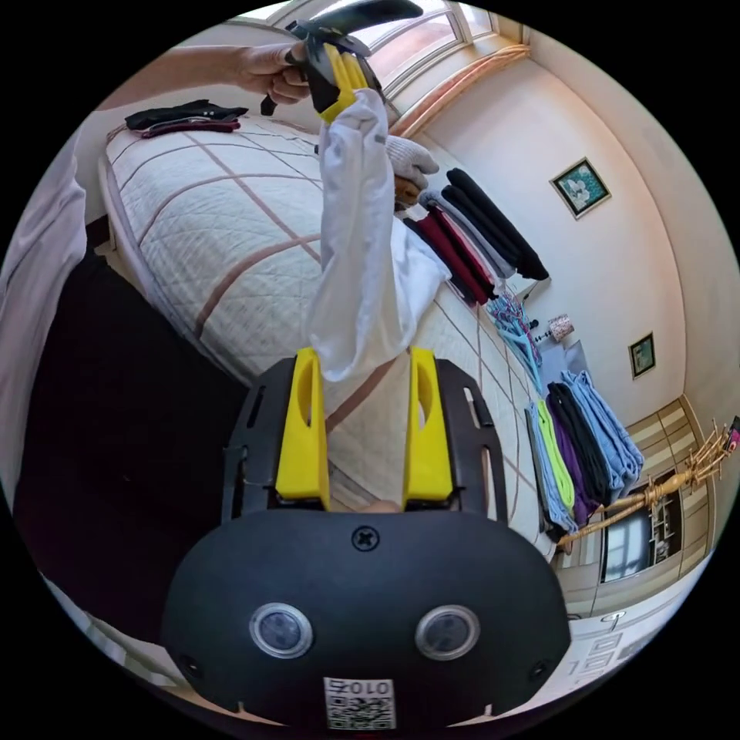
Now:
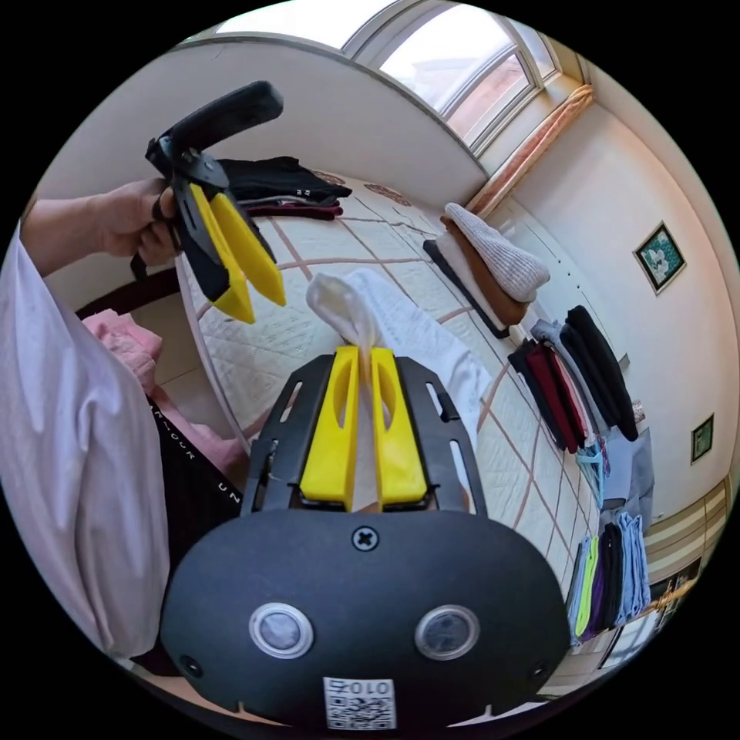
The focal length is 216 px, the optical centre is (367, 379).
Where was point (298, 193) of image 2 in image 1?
[204, 114]
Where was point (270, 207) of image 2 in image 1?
[183, 125]
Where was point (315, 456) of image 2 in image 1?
moved
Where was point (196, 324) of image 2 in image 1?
[117, 199]
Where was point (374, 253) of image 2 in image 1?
[263, 147]
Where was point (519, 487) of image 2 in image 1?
[412, 288]
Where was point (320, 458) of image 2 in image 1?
moved
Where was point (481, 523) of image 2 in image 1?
on the gripper
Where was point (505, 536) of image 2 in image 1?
on the gripper
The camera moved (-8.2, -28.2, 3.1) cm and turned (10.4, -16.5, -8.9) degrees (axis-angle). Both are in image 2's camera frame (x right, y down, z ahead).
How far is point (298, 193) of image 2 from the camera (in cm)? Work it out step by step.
Match in image 1: (204, 114)
Lens distortion: too large to triangulate
Estimated depth ≈ 35.1 cm
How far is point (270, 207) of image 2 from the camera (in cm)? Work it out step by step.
Match in image 1: (183, 125)
Lens distortion: too large to triangulate
Estimated depth ≈ 32.9 cm
